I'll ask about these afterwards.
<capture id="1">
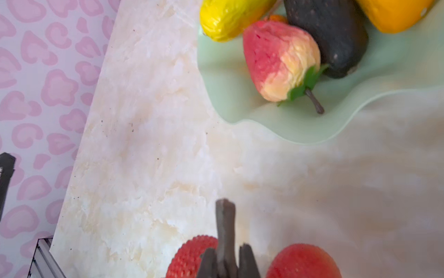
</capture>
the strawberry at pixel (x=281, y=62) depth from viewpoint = 15.3 centimeters
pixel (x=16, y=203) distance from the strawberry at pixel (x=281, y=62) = 68.7 centimeters
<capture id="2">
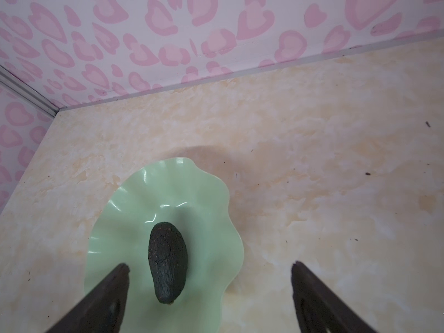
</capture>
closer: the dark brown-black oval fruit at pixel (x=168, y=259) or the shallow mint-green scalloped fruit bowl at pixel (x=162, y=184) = the dark brown-black oval fruit
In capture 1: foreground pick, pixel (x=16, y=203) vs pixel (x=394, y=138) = pixel (x=394, y=138)
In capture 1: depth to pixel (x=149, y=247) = 31.4 centimeters
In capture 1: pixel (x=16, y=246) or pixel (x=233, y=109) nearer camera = pixel (x=233, y=109)
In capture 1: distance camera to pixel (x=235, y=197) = 24.2 centimeters
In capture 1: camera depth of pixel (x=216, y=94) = 20.6 centimeters
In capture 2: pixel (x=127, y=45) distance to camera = 40.5 centimeters
